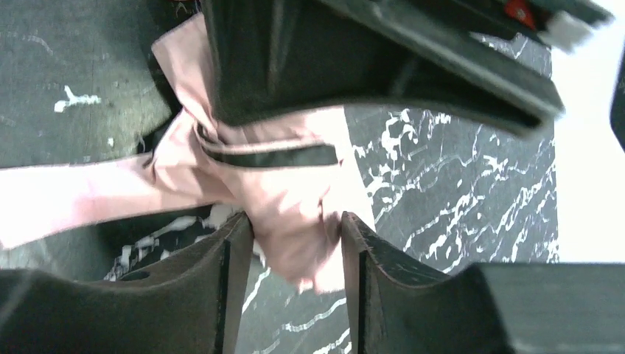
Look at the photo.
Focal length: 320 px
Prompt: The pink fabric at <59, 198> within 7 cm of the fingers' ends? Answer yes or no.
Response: no

